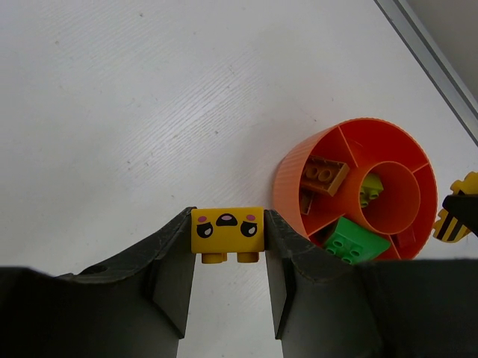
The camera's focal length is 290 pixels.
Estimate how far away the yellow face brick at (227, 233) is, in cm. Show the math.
Physical span ~ 1.9 cm
Endpoints: (227, 208), (228, 252)
Span in pixels = sqrt((228 - 227)**2 + (252 - 208)**2) = 44 px
Distance = focal length * physical span / span in pixels = 290 * 1.9 / 44 = 12.5 cm
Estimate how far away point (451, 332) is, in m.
0.029
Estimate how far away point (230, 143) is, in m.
0.338
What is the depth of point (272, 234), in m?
0.108
